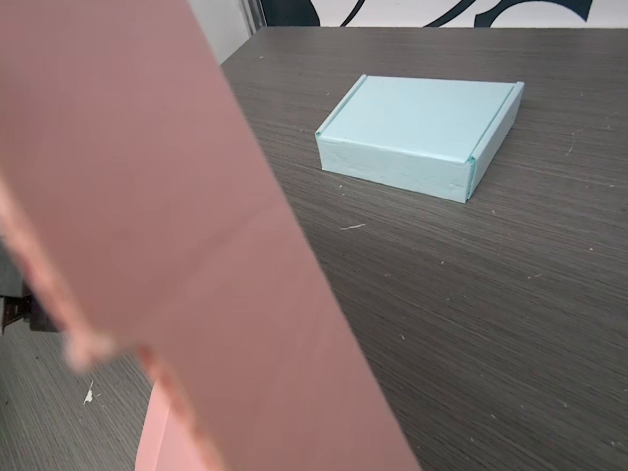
Can you see the closed light-blue box?
yes
what depth is the spot at pixel [487, 85] at
[cm] Leave out the unit.
37.6
Nearer to camera: the spot at pixel [494, 7], or the spot at pixel [78, 416]?
spot at pixel [78, 416]
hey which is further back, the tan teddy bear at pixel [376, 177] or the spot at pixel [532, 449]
no tan teddy bear visible
